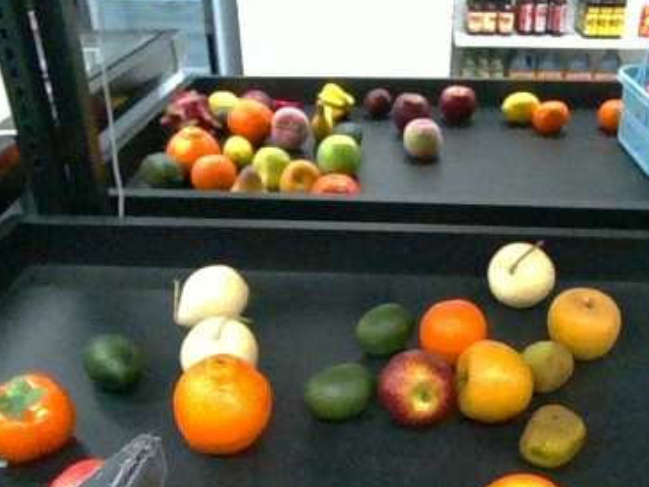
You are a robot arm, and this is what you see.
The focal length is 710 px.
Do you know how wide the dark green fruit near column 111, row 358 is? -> Roughly 0.066 m.
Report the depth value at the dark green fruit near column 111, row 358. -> Roughly 0.769 m.
